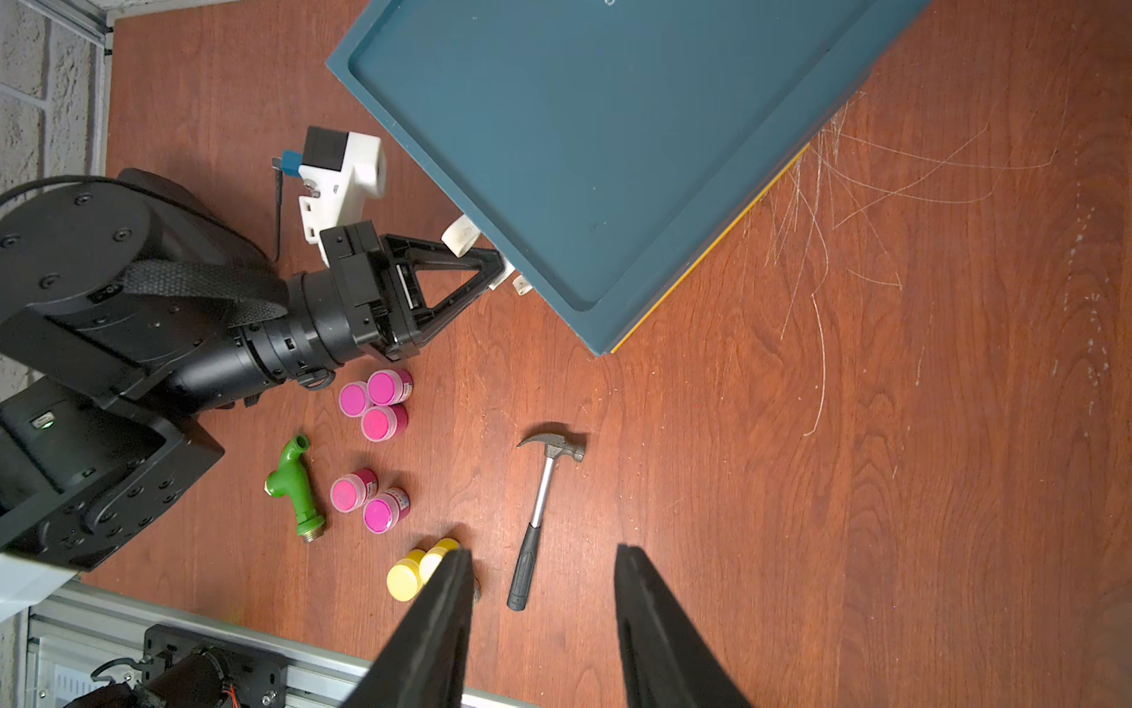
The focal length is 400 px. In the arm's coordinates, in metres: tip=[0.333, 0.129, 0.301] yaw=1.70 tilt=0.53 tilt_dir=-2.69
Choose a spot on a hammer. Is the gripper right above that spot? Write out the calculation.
Hammer: pixel (560, 448)
Spot straight below the gripper: (604, 417)
Error right in the image ≈ -0.041 m
Error up in the image ≈ -0.027 m
Image right, in the arm's axes = (cos(yaw), sin(yaw)) = (cos(1.70), sin(1.70)) = (-0.129, 0.992)
Image up, in the arm's axes = (-sin(yaw), cos(yaw)) = (-0.992, -0.129)
Move = error right × image right + error up × image up = -0.041 × (-0.129, 0.992) + (-0.027) × (-0.992, -0.129) = (0.032, -0.037) m
New position = tip + move = (0.333, 0.129) + (0.032, -0.037) = (0.365, 0.092) m
Length of the move = √(0.032² + (-0.037)²) = 0.049 m
Lined up (within 0.02 m)? 0.049 ≥ 0.02, so no
